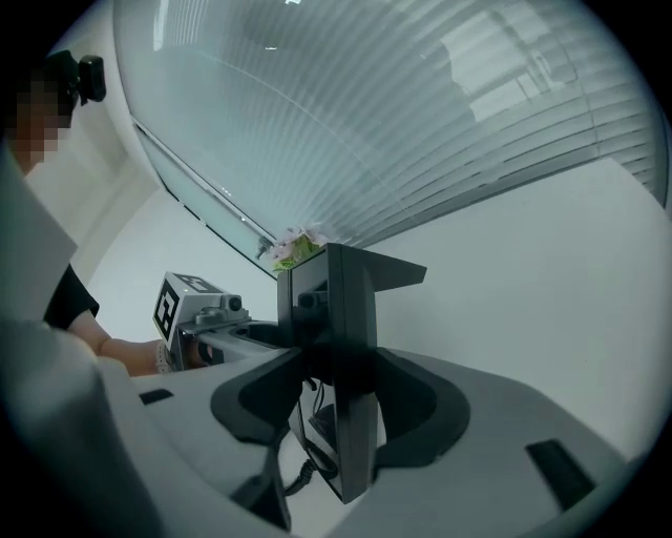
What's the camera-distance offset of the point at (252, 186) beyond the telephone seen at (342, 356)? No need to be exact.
approx. 0.39 m
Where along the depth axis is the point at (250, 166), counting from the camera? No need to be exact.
approx. 0.40 m
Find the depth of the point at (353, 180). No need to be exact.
approx. 0.32 m
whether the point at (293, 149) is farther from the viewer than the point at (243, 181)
no
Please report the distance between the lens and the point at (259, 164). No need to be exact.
approx. 0.38 m
